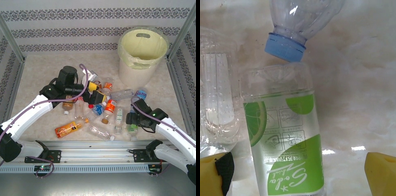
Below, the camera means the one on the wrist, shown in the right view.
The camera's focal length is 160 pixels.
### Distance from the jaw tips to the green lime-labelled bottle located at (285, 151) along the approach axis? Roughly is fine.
The green lime-labelled bottle located at (285, 151) is 17 mm ahead.

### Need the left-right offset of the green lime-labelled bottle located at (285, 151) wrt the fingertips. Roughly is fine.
Looks like 9 mm left.

